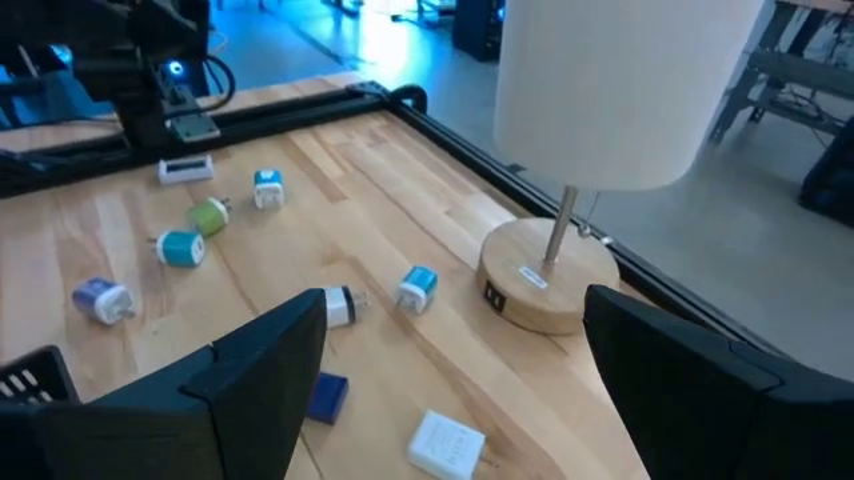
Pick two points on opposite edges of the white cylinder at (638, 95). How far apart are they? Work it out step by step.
True size ≈ 14.1 cm
Opposite edges: (498, 95), (721, 95)
Size in pixels = 721 − 498 = 223 px
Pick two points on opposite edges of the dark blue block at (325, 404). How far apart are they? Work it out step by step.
True size ≈ 3.3 cm
Opposite edges: (321, 420), (334, 377)
Size in pixels = √((334 − 321)² + (420 − 377)²) = 45 px
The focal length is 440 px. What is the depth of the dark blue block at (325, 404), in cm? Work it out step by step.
Depth = focal length × true size / size in pixels = 440 × 3.3 / 45 = 32.3 cm
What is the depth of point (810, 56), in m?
2.48
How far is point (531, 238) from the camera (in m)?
0.47
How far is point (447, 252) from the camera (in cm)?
49.2
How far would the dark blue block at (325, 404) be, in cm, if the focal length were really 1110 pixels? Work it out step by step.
Depth = focal length × true size / size in pixels = 1110 × 3.3 / 45 = 81.4 cm
